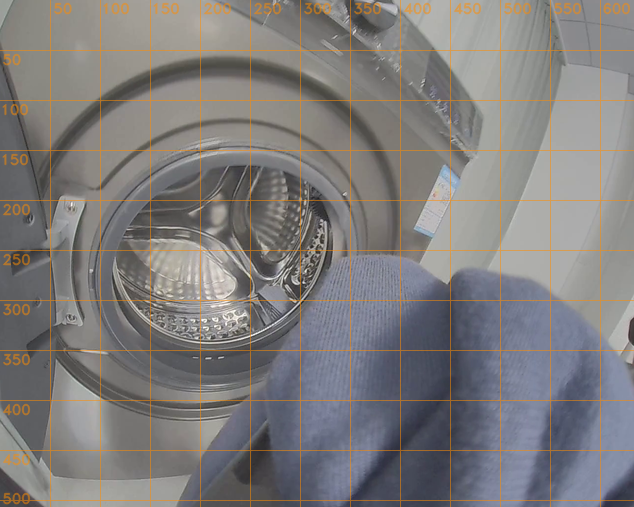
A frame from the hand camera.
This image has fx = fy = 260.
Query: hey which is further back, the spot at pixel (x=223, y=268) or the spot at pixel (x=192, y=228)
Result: The spot at pixel (x=223, y=268)
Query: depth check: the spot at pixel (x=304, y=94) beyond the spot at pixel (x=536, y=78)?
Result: No
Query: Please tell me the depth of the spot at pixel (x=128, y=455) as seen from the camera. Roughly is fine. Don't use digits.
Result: Twenty-nine centimetres
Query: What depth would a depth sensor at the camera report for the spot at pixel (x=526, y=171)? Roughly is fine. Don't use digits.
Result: One hundred eighty-three centimetres
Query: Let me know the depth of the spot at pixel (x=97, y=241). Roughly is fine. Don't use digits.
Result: Nineteen centimetres
